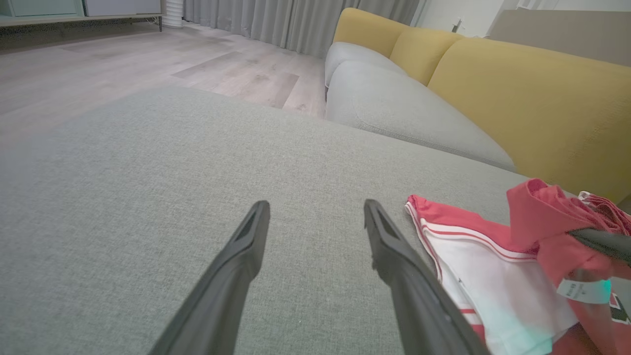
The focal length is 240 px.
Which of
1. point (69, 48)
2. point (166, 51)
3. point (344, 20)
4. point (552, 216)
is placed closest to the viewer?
point (552, 216)

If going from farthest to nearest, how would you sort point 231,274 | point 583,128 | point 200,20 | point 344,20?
point 200,20 → point 344,20 → point 583,128 → point 231,274

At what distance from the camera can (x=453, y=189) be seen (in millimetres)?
347

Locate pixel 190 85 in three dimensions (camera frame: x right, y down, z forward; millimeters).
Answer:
(-754, -623, 1434)

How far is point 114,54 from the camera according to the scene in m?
1.53

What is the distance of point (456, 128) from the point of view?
2.412 ft

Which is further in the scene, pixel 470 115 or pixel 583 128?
pixel 470 115

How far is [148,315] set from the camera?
6.02 inches

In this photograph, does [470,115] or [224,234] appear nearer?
[224,234]

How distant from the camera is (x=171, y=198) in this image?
219mm

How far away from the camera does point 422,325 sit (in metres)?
0.06

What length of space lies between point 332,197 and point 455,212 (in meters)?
0.14

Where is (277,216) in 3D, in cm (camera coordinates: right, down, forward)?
(-3.7, 2.7, 23.1)

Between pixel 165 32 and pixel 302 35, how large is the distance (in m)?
1.70

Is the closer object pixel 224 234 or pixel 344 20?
pixel 224 234

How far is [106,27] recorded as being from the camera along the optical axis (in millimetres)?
2000

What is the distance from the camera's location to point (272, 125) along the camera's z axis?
1.246 ft

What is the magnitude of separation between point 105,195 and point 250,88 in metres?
1.63

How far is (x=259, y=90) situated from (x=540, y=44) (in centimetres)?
157.6

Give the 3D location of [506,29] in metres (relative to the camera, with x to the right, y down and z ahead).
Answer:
(1.133, -0.944, 1.363)

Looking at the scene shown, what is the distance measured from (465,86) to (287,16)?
9.510 feet

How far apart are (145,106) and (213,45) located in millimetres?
2607

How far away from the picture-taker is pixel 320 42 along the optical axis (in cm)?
329.8
